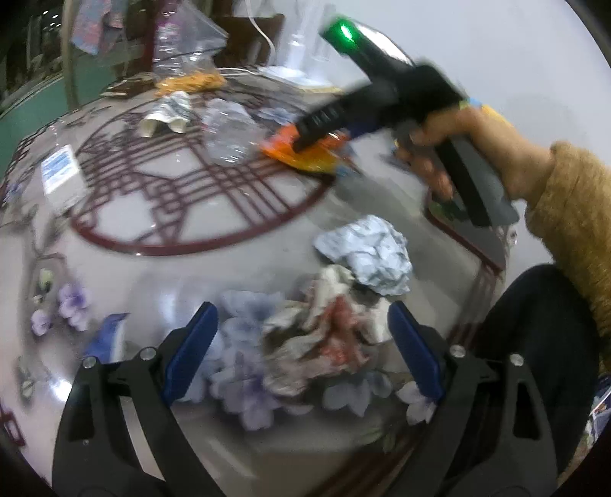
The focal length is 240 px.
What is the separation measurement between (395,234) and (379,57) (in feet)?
0.499

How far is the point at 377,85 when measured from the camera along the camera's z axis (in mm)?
141

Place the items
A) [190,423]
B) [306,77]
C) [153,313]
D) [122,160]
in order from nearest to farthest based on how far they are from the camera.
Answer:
[190,423] < [153,313] < [122,160] < [306,77]

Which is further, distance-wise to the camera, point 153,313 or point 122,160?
point 122,160

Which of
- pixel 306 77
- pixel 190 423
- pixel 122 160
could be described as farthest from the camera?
pixel 306 77

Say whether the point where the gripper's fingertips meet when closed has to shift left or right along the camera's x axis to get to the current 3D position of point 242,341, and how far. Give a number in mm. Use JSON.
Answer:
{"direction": "left", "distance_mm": 42}

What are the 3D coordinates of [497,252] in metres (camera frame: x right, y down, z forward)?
(0.292, 0.019, 0.267)

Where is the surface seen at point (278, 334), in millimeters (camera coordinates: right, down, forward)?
(-16, 55, 131)

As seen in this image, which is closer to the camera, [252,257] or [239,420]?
[239,420]

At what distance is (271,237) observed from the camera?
204mm

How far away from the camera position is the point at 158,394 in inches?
1.96

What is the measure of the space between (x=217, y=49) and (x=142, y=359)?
0.588 metres

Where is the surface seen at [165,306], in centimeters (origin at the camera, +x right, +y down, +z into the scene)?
(-10.0, 4.8, 14.3)

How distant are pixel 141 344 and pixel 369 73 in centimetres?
28.4

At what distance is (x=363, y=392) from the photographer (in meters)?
0.138

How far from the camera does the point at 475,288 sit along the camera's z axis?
227 millimetres

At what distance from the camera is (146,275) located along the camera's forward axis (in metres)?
0.152

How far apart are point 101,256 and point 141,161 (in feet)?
0.457

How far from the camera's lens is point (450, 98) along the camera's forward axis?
0.123 meters

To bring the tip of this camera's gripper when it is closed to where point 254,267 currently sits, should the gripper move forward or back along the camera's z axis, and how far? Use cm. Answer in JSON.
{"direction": "forward", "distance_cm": 5.1}

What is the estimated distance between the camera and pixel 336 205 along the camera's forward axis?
251 mm

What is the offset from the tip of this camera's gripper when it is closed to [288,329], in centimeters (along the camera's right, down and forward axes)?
(-0.9, 1.8, 0.2)

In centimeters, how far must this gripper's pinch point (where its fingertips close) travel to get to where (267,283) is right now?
5.4

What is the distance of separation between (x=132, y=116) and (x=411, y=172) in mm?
502

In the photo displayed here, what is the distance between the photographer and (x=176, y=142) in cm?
26.3

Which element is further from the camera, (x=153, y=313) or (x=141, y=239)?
(x=141, y=239)

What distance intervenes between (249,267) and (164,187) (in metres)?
0.131
